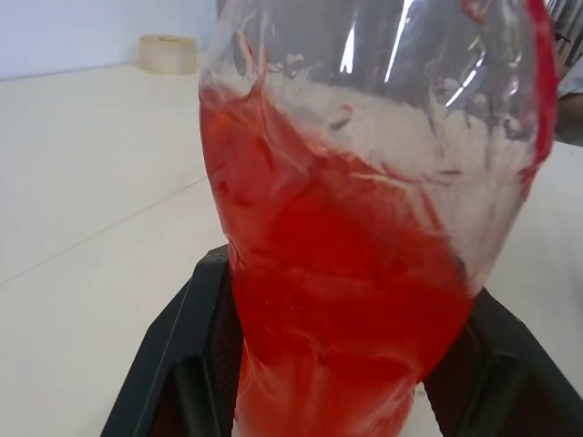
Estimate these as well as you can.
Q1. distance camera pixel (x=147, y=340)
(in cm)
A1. 6.3 cm.

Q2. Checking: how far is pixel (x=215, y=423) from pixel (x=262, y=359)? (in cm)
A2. 1.5 cm.

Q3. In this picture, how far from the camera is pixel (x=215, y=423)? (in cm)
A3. 6.5 cm.

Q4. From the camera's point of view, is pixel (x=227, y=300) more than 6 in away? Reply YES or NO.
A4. NO.

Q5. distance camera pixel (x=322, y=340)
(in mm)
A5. 67 mm.

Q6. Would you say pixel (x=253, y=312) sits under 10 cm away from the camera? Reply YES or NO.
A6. YES.

